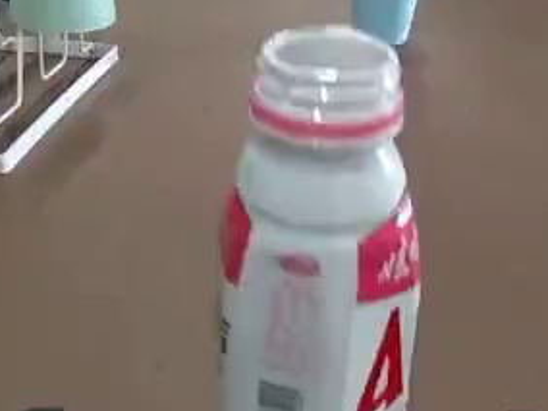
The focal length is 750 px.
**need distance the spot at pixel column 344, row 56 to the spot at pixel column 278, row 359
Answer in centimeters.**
Approx. 8.6 centimetres.

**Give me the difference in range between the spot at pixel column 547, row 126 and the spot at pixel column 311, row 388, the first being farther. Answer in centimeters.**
Approx. 40.5 centimetres.

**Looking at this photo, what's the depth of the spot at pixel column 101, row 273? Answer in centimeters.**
Approx. 43.4 centimetres.

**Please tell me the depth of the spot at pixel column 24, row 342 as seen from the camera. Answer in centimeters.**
Approx. 38.5 centimetres.

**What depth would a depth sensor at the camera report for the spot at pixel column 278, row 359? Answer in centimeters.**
Approx. 21.2 centimetres.

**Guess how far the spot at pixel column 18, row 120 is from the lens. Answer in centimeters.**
Approx. 59.6 centimetres.

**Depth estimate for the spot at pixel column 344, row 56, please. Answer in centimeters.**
Approx. 19.4 centimetres.

